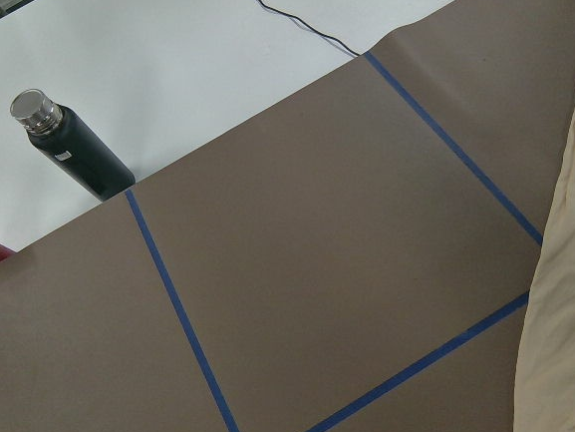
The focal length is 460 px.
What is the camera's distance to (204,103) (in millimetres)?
836

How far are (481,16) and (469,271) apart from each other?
1.283ft

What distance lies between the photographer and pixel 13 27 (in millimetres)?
1024

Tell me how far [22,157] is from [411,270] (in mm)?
731

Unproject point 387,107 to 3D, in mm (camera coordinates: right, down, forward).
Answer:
(137, -150, 640)

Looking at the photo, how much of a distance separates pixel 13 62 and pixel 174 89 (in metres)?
0.395

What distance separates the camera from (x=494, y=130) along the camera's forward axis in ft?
1.957

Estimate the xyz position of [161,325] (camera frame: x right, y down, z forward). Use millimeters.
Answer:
(-153, 134, 565)

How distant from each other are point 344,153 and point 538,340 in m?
0.316

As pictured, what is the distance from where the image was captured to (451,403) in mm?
476

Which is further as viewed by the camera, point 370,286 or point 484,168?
point 484,168

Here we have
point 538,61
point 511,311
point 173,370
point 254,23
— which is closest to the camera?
point 511,311

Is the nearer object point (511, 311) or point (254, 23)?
point (511, 311)

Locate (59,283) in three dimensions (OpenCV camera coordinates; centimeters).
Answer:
(-30.3, 9.0, 61.4)

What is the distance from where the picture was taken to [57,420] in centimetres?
53.9

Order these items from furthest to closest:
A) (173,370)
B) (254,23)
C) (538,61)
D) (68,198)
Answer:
(254,23)
(68,198)
(538,61)
(173,370)

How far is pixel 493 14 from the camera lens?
0.674m

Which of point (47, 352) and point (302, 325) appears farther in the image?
point (47, 352)

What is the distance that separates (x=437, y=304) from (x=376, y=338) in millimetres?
79

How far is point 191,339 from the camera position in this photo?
552mm

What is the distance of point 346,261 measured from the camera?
1.831 feet

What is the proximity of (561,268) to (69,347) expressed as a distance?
58.5 cm

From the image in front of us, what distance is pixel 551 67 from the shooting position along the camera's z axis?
62.0 cm
